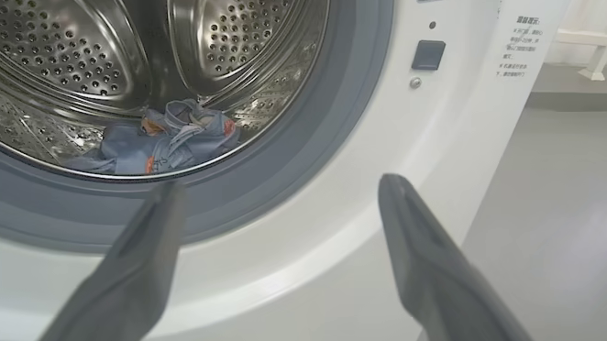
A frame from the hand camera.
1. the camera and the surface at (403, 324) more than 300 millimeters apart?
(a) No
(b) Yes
(b)
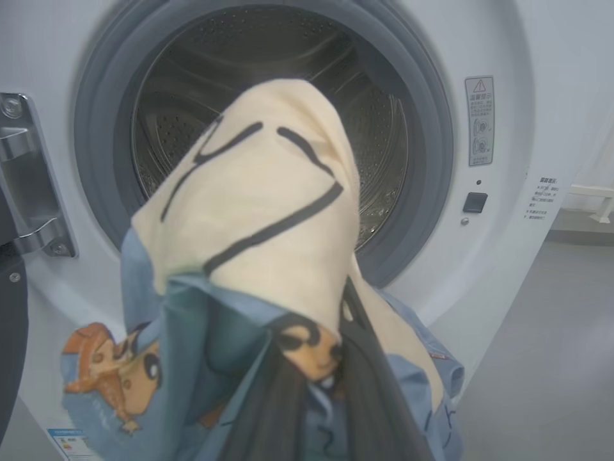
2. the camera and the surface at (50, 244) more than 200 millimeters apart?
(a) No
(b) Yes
(b)
